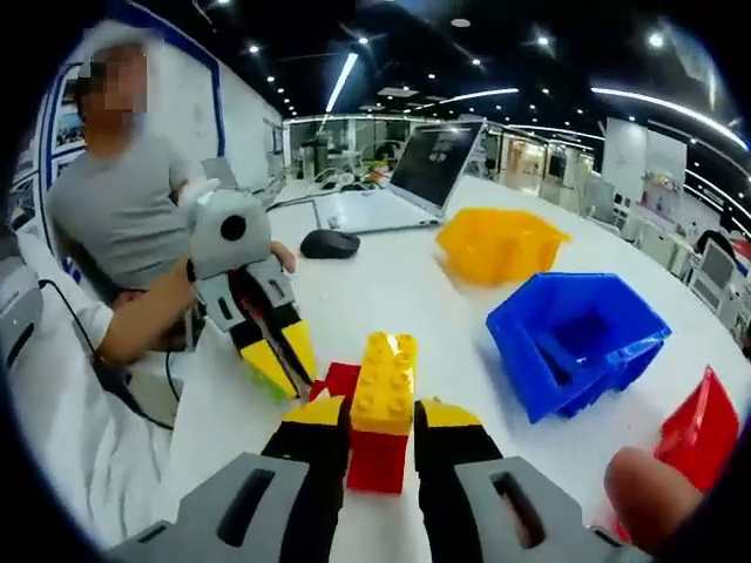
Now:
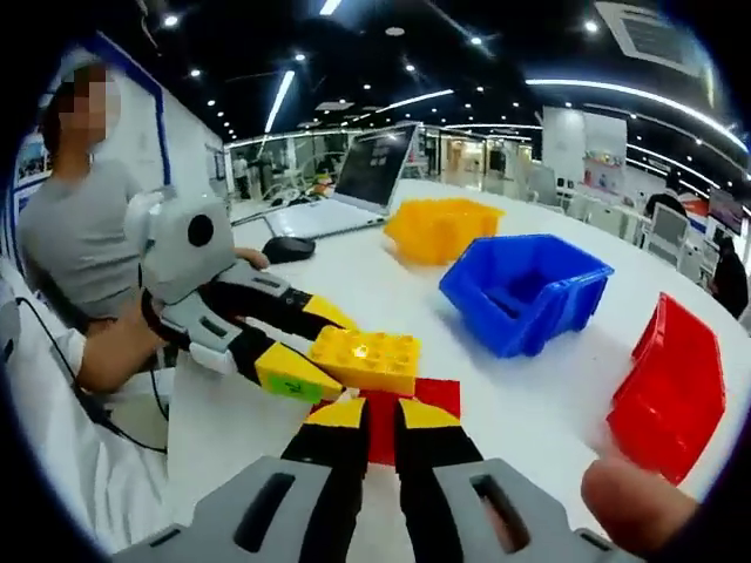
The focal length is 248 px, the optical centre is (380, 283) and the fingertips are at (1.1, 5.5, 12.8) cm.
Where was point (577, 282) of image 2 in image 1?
[637, 349]
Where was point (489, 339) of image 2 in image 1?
[529, 401]
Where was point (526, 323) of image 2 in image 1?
[574, 393]
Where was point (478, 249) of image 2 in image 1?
[536, 285]
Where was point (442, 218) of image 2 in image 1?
[502, 235]
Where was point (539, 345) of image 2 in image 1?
[578, 409]
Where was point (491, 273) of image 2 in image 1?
[544, 314]
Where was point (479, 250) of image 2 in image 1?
[537, 287]
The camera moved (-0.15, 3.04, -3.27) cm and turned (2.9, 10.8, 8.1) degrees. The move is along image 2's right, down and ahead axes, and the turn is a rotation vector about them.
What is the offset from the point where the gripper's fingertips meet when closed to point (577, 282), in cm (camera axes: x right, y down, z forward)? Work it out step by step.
Same point in image 1: (637, 349)
Lens distortion: too large to triangulate
Depth by eye ≈ 16.1 cm
Right of the camera ≈ 16.7 cm
Down from the camera ≈ -0.1 cm
Offset = (right, down, depth) - fingertips = (16.7, -0.1, 16.1) - (1.1, 5.5, 12.8) = (15.6, -5.6, 3.3) cm
Between the fingers? no
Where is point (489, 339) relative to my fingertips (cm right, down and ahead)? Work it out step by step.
Same point in image 1: (529, 401)
Lens distortion: too large to triangulate
Depth by eye ≈ 18.5 cm
Right of the camera ≈ 8.9 cm
Down from the camera ≈ 4.6 cm
Offset = (right, down, depth) - fingertips = (8.9, 4.6, 18.5) - (1.1, 5.5, 12.8) = (7.8, -0.9, 5.7) cm
Between the fingers? no
